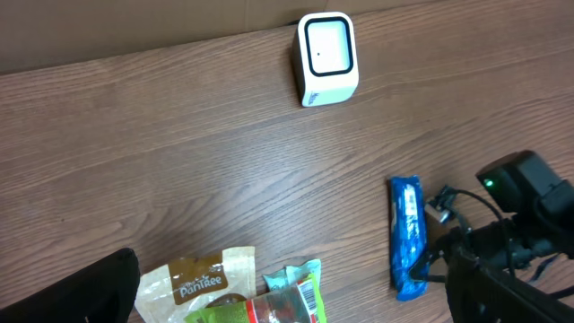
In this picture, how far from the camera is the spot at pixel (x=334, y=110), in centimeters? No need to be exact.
51 centimeters
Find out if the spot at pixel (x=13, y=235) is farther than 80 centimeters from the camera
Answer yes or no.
No
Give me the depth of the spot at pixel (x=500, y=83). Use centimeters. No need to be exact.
59 centimeters
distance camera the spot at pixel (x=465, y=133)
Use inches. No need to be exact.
21 inches
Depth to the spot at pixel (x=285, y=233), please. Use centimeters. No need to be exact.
45 centimeters
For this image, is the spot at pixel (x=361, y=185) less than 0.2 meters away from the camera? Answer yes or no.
No
